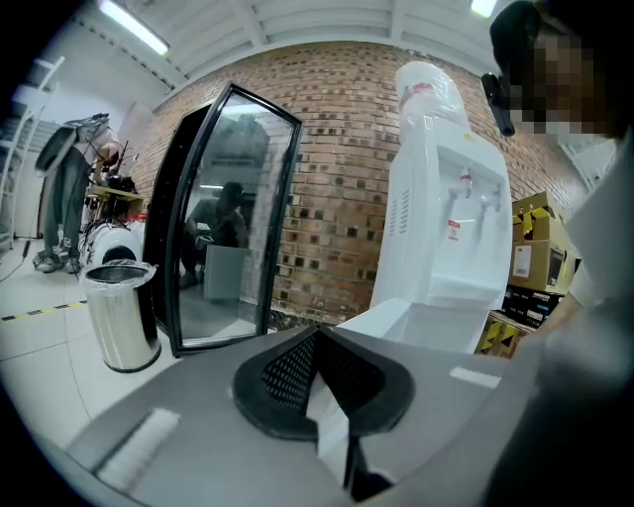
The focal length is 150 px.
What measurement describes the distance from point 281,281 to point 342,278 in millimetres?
301

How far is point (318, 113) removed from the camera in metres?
0.692

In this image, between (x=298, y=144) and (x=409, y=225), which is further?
(x=298, y=144)

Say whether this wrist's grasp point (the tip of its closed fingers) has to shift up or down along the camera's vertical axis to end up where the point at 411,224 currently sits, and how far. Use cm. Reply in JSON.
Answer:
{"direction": "up", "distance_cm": 11.7}

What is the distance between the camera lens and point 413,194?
30.4 cm

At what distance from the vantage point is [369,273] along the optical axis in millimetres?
663

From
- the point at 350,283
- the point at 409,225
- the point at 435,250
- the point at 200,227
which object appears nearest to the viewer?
the point at 435,250

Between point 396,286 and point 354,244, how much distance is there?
363 millimetres

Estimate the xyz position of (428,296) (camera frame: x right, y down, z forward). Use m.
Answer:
(0.218, 0.087, 0.245)

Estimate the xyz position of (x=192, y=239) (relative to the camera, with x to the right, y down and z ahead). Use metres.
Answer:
(-0.391, -0.041, 0.393)

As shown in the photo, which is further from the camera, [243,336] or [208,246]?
[243,336]

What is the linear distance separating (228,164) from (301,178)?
1.218 ft

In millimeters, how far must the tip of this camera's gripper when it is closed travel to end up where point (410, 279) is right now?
247

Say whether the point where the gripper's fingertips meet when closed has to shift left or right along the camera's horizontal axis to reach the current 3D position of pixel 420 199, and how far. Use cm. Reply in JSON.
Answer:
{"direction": "right", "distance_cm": 21.3}

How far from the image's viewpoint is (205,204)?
40.6 cm

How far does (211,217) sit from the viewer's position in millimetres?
428

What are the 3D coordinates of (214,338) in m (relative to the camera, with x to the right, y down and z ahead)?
(-0.390, 0.331, 0.462)

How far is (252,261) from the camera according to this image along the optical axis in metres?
0.552

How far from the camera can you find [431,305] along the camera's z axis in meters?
0.245

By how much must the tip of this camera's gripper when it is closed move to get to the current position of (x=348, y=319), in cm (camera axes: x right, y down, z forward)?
(14.7, 27.3, 56.9)

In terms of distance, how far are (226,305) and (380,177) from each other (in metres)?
0.876

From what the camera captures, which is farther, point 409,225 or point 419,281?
point 409,225

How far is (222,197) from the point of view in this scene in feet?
1.449

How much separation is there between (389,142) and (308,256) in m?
0.739

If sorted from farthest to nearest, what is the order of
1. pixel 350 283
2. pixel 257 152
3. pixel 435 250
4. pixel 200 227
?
pixel 350 283 → pixel 257 152 → pixel 200 227 → pixel 435 250

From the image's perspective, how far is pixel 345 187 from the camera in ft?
2.221

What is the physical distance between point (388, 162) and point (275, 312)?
0.952 m
